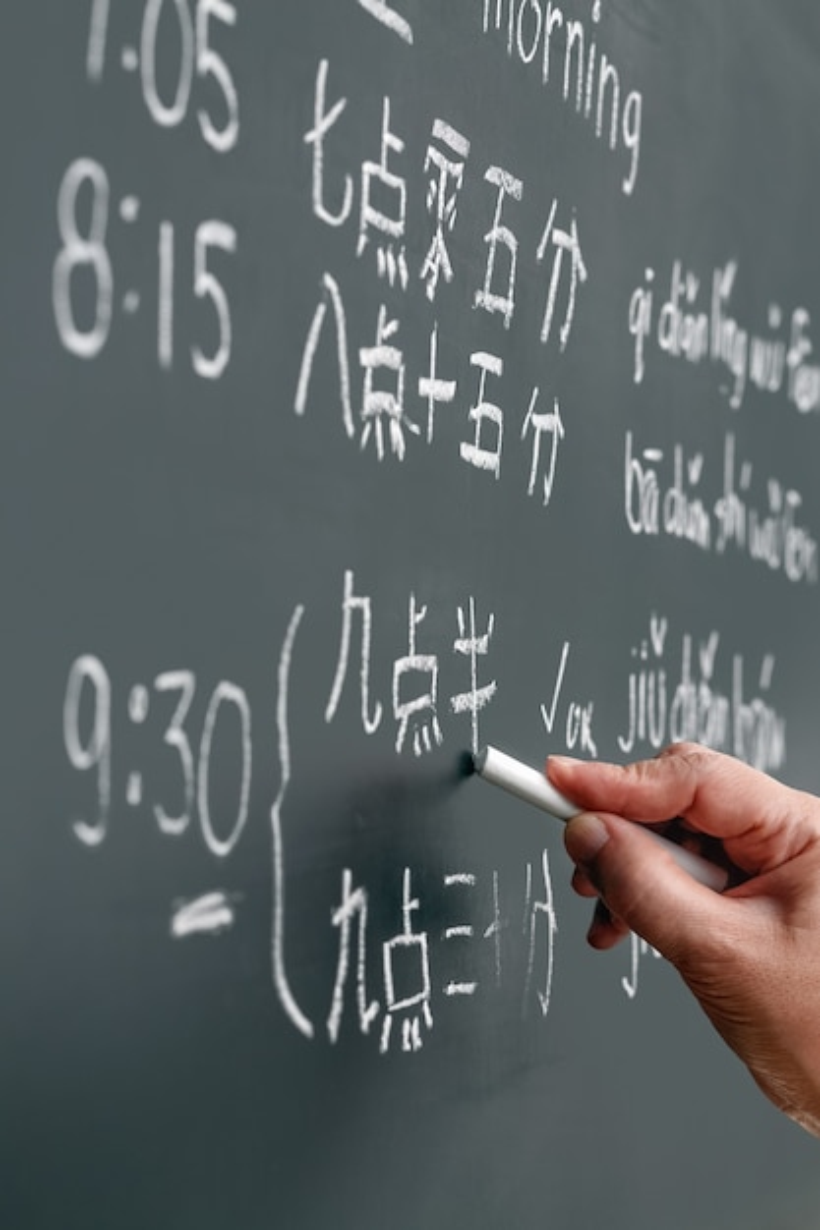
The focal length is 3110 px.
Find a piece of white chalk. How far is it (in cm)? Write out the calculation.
Position in the image: (565, 808)
Edge pixels: (474, 757), (728, 881)
Size in pixels = sqrt((728 - 474)^2 + (881 - 757)^2) = 283 px
Actual size ≈ 7.0 cm
Distance from the camera = focal length * actual size / size in pixels = 3110 * 7.0 / 283 = 76.9 cm
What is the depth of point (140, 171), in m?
0.670
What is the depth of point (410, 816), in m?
0.779
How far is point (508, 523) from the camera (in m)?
0.829
